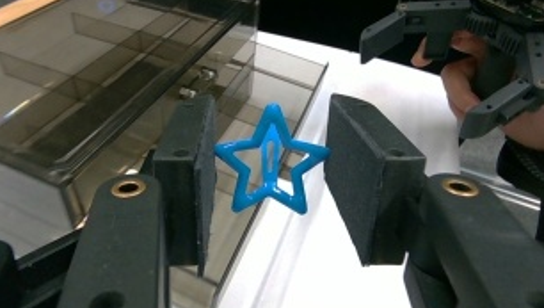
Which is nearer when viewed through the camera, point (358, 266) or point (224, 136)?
point (358, 266)

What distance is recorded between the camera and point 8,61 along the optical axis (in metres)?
0.241

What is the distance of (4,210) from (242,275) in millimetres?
145

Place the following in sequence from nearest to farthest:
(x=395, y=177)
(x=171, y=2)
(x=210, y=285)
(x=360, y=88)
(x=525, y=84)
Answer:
(x=395, y=177)
(x=210, y=285)
(x=525, y=84)
(x=171, y=2)
(x=360, y=88)

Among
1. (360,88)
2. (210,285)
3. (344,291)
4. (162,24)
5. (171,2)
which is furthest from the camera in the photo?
(360,88)

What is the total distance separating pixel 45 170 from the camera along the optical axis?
0.161m

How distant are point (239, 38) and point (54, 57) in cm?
14.2

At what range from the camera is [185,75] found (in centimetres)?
23.6

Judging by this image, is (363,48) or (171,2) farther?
(171,2)

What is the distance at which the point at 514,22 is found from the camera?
256mm

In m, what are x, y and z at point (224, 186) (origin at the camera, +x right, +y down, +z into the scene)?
(-0.038, 0.025, 0.305)

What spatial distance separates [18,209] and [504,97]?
0.880 feet

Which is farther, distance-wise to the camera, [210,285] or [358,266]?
[358,266]

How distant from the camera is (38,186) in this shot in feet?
0.536

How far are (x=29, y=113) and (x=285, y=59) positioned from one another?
206 millimetres

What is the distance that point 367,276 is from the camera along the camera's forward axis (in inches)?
10.38

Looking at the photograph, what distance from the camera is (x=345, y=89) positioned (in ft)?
1.374

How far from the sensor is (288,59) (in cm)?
33.9

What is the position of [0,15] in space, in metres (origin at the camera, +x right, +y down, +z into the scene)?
(-0.366, -0.187, 0.489)

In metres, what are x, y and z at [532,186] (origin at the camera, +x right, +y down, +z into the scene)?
(0.226, 0.028, 0.352)

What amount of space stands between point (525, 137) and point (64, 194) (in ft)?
1.126

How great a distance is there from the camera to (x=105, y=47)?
297mm

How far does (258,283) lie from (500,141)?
0.943 ft
